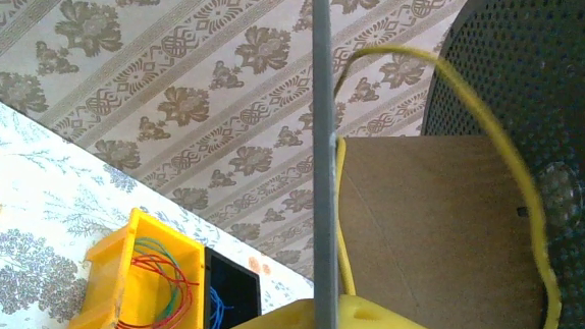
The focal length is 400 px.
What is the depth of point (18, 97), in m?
0.480
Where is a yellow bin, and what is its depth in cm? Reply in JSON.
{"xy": [111, 280], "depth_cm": 41.6}
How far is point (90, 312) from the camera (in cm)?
40.4
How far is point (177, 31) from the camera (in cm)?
45.7
